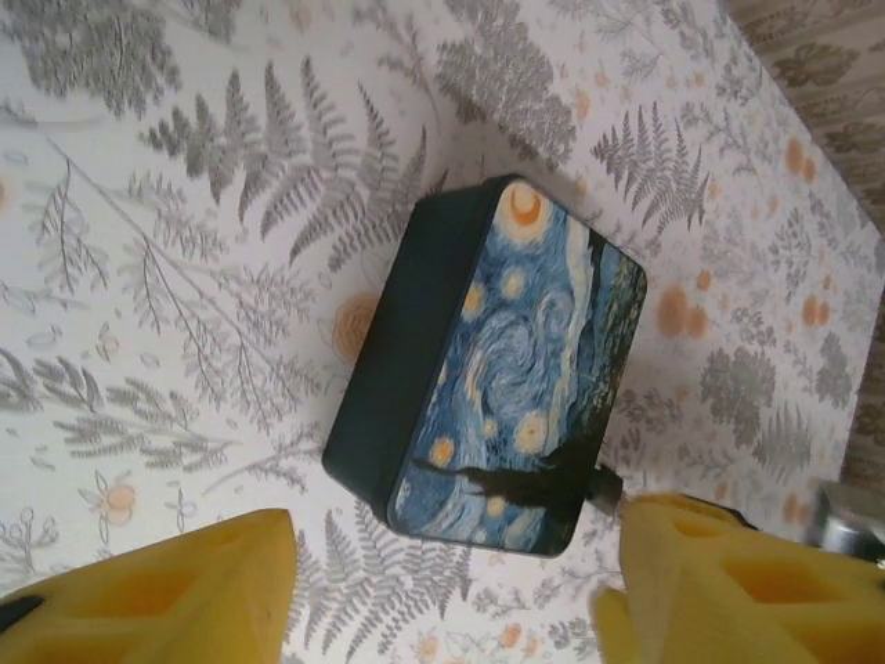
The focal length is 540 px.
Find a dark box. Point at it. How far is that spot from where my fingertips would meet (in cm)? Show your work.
Where the fingertips would meet: at (457, 530), depth: about 9.4 cm
Dark box: at (472, 421), depth: about 25.0 cm
Ahead = object depth - fingertip depth = 25.0 - 9.4 = 15.6 cm
Right of the fingertips: about 1.0 cm
Down from the fingertips: about 0.7 cm
Distance = sqrt(ahead^2 + right^2 + down^2) = sqrt(15.6^2 + 1.0^2 + 0.7^2) = 15.6 cm
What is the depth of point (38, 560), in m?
0.221
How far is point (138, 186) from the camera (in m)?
0.230
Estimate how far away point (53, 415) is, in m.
0.220
